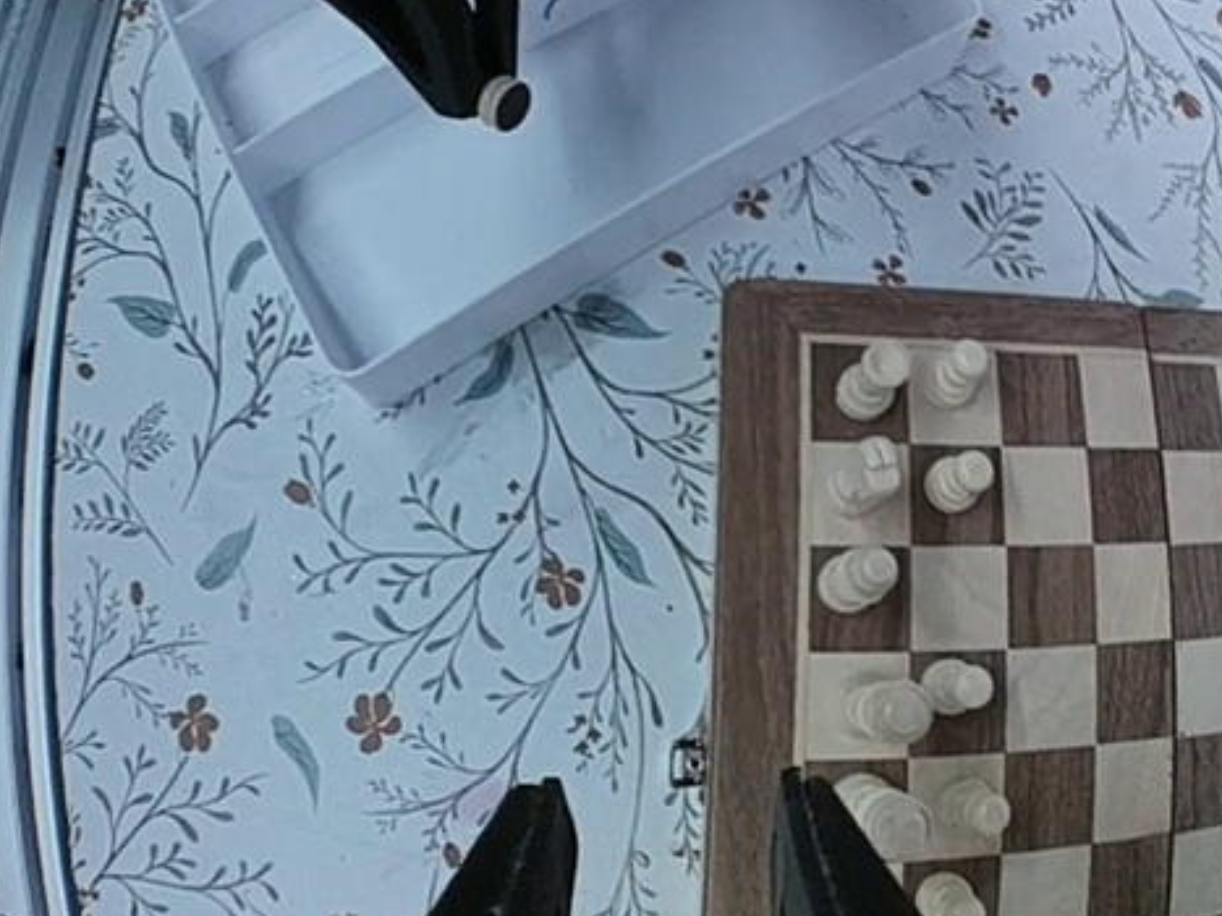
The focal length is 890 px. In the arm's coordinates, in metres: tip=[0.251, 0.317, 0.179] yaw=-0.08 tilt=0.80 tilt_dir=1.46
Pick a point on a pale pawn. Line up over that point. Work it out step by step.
Pale pawn: at (870, 386)
Going straight down, the gripper lands at: (647, 735)
Offset right in the image ~ 0.064 m
Offset up in the image ~ 0.095 m
Image right, in the arm's axes = (cos(yaw), sin(yaw)) = (cos(-0.08), sin(-0.08)) = (0.997, -0.080)
Image up, in the arm's axes = (-sin(yaw), cos(yaw)) = (0.080, 0.997)
Move = offset right * image right + offset up * image up = 0.064 * (0.997, -0.080) + 0.095 * (0.080, 0.997) = (0.071, 0.090) m
Goal = tip + move = (0.251, 0.317) + (0.071, 0.090) = (0.322, 0.407) m
Distance to move = sqrt(0.071**2 + 0.090**2) = 0.115 m
Lined up before the move (within 0.02 m)? 0.115 >= 0.02, so no
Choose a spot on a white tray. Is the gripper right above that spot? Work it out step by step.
White tray: at (689, 71)
Going straight down, the gripper lands at: (647, 735)
Offset right in the image ~ 0.020 m
Offset up in the image ~ 0.235 m
Image right, in the arm's axes = (cos(yaw), sin(yaw)) = (cos(-0.08), sin(-0.08)) = (0.997, -0.080)
Image up, in the arm's axes = (-sin(yaw), cos(yaw)) = (0.080, 0.997)
Move = offset right * image right + offset up * image up = 0.020 * (0.997, -0.080) + 0.235 * (0.080, 0.997) = (0.039, 0.233) m
Goal = tip + move = (0.251, 0.317) + (0.039, 0.233) = (0.290, 0.550) m
Distance to move = sqrt(0.039**2 + 0.233**2) = 0.236 m
Lined up (within 0.02 m)? 0.236 >= 0.02, so no
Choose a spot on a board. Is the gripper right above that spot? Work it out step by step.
Board: at (1194, 582)
Going straight down, the gripper lands at: (647, 735)
Offset right in the image ~ 0.173 m
Offset up in the image ~ 0.033 m
Image right, in the arm's axes = (cos(yaw), sin(yaw)) = (cos(-0.08), sin(-0.08)) = (0.997, -0.080)
Image up, in the arm's axes = (-sin(yaw), cos(yaw)) = (0.080, 0.997)
Move = offset right * image right + offset up * image up = 0.173 * (0.997, -0.080) + 0.033 * (0.080, 0.997) = (0.175, 0.019) m
Goal = tip + move = (0.251, 0.317) + (0.175, 0.019) = (0.426, 0.336) m
Distance to move = sqrt(0.175**2 + 0.019**2) = 0.176 m
Lined up (within 0.02 m)? 0.176 >= 0.02, so no
